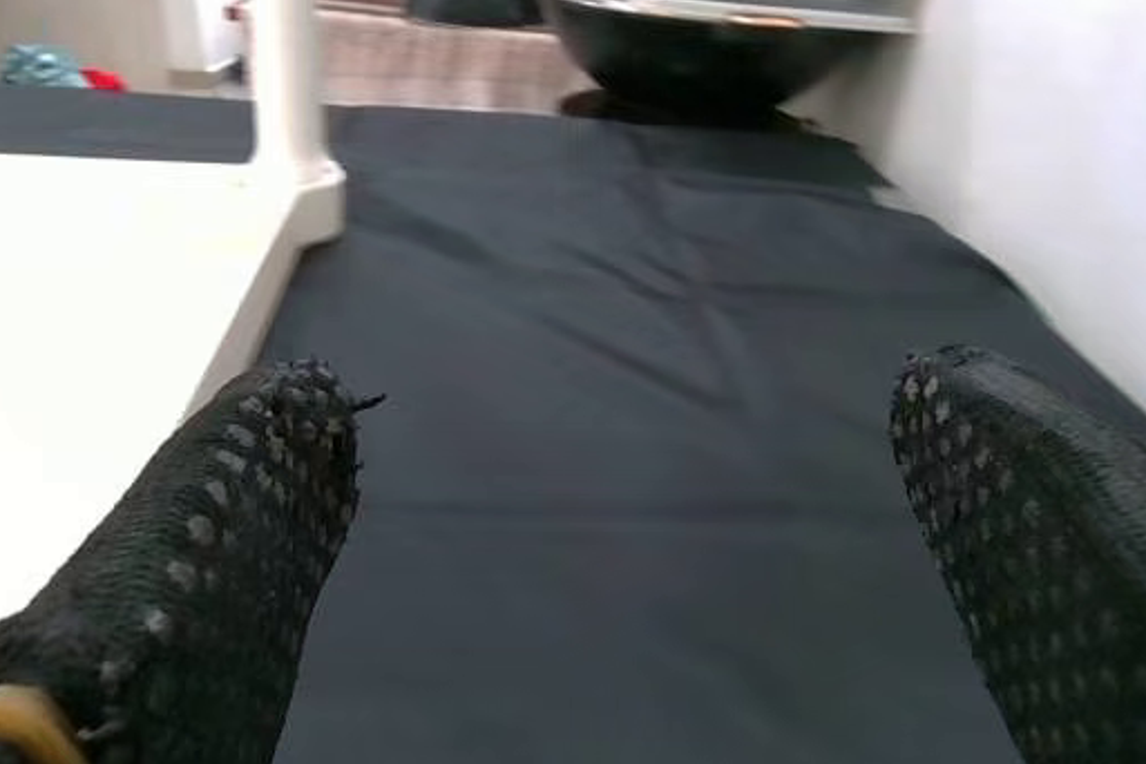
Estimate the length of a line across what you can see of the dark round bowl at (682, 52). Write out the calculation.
Actual size ≈ 27.4 cm
Edges: (548, 21), (816, 83)
Size in pixels = √((816 − 548)² + (83 − 21)²) = 275 px
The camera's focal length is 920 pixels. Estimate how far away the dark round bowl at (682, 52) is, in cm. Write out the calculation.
Distance from the camera = focal length × actual size ÷ size in pixels = 920 × 27.4 ÷ 275 = 91.7 cm
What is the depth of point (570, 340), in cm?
44.7
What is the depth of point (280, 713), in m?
0.08
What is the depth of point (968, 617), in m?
0.09
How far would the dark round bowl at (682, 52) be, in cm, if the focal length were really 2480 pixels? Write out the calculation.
Distance from the camera = focal length × actual size ÷ size in pixels = 2480 × 27.4 ÷ 275 = 247.1 cm
